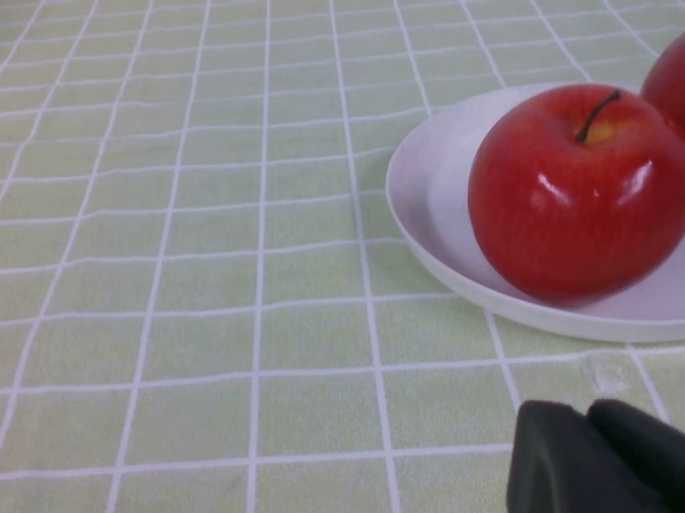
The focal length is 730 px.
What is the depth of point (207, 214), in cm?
37.6
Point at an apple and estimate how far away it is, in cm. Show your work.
Position in the image: (578, 172)
Edges: (576, 84), (576, 305)
Apparent size = 305 - 84 = 221 px
Actual size ~ 8.3 cm
Distance = focal length * actual size / apparent size = 730 * 8.3 / 221 = 27.4 cm
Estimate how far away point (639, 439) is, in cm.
9.6
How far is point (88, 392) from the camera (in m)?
0.29
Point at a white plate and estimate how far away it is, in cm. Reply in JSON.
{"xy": [426, 178], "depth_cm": 37.2}
